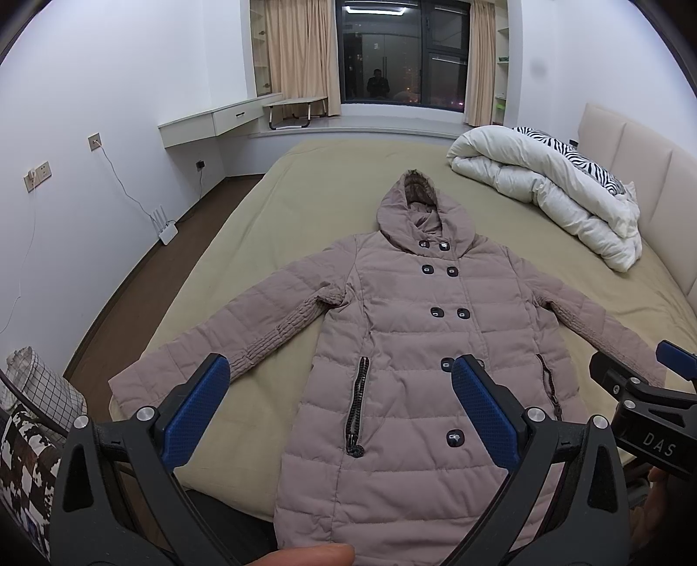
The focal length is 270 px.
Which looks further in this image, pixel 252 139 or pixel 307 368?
pixel 252 139

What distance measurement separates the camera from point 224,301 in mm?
525

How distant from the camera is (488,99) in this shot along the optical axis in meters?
2.20

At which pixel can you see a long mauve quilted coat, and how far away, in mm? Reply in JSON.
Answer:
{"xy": [405, 331], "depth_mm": 443}

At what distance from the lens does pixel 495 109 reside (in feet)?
7.33

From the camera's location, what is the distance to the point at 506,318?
44.9cm

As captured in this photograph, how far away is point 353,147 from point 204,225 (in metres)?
1.21

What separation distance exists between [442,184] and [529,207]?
378 mm

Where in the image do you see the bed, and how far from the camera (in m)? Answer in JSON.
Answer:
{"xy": [305, 183], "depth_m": 0.977}

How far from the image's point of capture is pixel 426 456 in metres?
0.29

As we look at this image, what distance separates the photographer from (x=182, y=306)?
1.694ft

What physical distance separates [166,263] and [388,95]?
2883mm

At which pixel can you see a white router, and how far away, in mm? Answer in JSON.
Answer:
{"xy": [168, 229], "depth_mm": 1598}

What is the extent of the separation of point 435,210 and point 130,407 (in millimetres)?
837

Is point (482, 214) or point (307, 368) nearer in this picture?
point (307, 368)

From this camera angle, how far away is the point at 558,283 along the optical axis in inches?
20.25

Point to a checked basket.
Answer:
(39, 388)

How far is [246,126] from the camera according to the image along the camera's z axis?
199.8 centimetres

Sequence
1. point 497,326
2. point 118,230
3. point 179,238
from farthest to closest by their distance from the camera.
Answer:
point 179,238 → point 118,230 → point 497,326

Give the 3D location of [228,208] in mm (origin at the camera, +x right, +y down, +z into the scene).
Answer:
(-900, -606, 1957)

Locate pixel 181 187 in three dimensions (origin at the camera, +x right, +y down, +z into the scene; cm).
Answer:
(-122.7, -74.9, 171.5)
